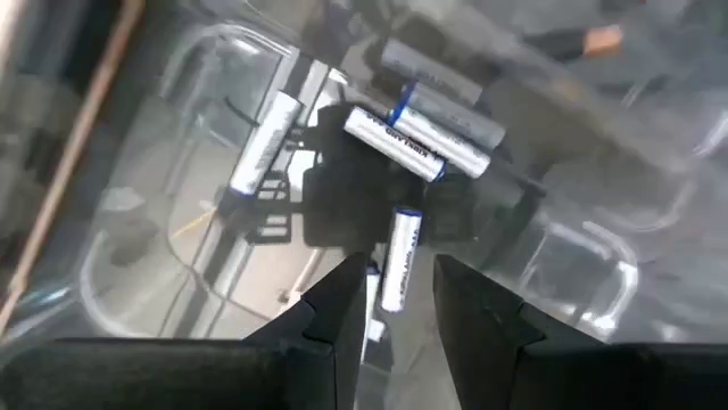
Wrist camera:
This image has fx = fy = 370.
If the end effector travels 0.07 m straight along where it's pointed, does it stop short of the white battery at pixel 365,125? No.
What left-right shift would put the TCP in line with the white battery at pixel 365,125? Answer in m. Left 0.011 m.
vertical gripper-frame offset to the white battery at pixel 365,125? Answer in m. Up 0.037 m.
